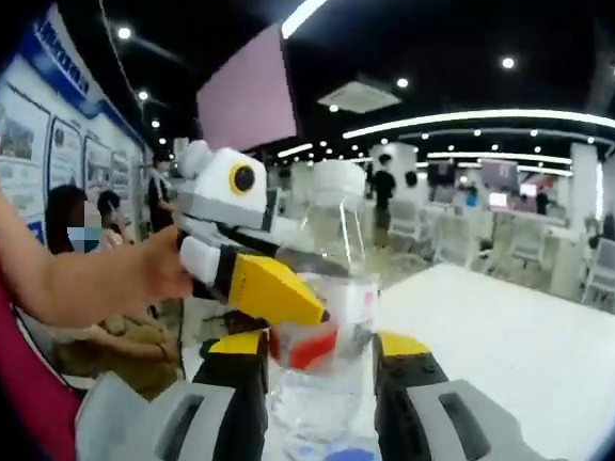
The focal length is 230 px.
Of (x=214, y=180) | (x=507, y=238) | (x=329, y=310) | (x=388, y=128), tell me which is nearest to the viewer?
(x=329, y=310)

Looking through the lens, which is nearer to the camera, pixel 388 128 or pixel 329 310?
pixel 329 310

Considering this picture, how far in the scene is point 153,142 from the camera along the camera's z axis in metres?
3.906

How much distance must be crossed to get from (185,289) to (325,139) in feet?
19.173

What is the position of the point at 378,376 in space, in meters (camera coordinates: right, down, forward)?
(0.027, 0.057, 0.072)

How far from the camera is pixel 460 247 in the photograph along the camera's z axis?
2.637 meters

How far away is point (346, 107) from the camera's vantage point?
334.6 cm

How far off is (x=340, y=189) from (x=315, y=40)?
2.910 meters

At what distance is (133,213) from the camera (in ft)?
10.979

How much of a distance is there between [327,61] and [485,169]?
8.572 ft

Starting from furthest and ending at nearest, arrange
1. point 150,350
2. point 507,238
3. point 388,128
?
point 388,128 > point 507,238 > point 150,350

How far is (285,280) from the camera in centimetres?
9.5

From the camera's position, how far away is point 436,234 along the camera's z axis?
9.433 ft

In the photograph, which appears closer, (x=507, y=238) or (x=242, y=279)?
(x=242, y=279)

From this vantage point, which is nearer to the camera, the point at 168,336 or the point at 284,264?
the point at 284,264

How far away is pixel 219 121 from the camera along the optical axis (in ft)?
2.384

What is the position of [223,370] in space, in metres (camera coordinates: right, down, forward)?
(-0.031, 0.051, 0.067)

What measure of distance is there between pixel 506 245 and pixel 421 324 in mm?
2991

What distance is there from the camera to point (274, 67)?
1.516ft

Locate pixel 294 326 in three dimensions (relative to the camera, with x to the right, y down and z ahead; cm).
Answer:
(-0.6, 4.3, 9.5)

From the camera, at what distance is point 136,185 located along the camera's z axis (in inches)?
135.65

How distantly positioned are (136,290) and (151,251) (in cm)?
5.2

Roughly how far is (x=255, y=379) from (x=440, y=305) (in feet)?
2.548
